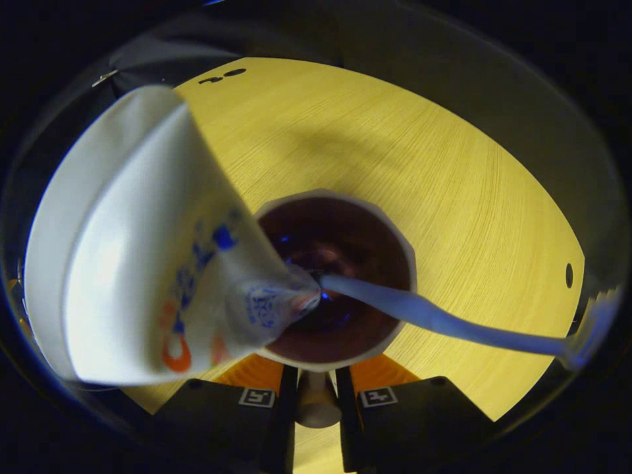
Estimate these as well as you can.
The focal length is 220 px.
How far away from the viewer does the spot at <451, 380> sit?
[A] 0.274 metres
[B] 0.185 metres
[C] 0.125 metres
C
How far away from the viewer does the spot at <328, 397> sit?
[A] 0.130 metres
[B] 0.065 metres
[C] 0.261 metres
B
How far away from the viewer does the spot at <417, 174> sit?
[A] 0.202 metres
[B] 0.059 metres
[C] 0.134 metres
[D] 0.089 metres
A
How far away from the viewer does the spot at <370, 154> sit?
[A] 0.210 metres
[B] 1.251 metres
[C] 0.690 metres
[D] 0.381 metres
A
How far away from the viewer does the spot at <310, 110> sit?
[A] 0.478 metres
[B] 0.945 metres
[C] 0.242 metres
C
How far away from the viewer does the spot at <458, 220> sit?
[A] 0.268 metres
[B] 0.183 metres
B
